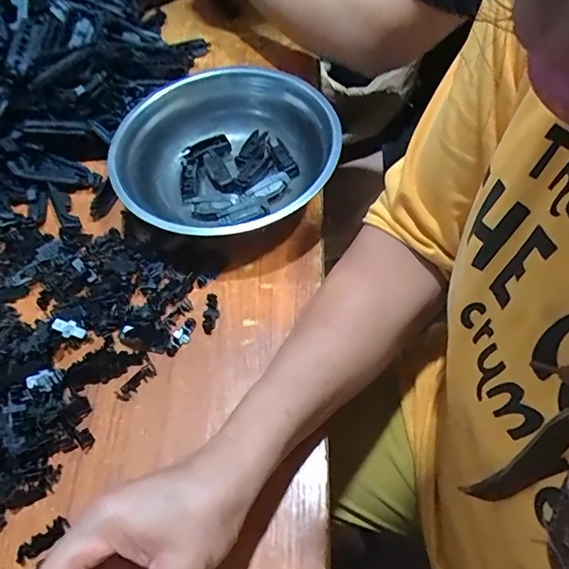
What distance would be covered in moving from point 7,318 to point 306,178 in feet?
0.986

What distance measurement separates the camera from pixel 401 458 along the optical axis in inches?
17.56

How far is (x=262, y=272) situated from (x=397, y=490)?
0.239 m

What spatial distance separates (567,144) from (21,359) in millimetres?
394

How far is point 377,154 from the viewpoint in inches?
28.06

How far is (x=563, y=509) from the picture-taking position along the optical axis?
215 mm

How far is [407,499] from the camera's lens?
17.83 inches

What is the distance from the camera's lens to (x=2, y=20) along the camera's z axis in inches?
20.18

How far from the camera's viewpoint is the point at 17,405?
0.355 meters

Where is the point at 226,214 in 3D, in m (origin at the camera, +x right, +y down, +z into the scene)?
(-0.054, -0.065, 0.448)

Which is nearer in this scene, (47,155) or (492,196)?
(492,196)

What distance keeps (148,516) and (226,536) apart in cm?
4.4

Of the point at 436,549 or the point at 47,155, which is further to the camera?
the point at 47,155

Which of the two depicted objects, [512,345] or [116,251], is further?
[116,251]

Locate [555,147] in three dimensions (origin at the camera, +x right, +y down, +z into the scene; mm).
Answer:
(126, -63, 225)

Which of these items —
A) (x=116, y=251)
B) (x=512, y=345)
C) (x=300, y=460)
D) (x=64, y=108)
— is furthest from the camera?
(x=64, y=108)

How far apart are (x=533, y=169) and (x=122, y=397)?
31.9cm

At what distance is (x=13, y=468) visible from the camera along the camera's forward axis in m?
0.342

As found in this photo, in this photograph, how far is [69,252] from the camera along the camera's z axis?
0.446m

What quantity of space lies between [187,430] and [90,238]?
0.211m

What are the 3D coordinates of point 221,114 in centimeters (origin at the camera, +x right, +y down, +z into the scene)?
(-6.5, -17.6, 50.2)

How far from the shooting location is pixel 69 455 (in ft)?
1.172

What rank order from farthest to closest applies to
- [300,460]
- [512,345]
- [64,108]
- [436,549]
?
[64,108] → [436,549] → [300,460] → [512,345]
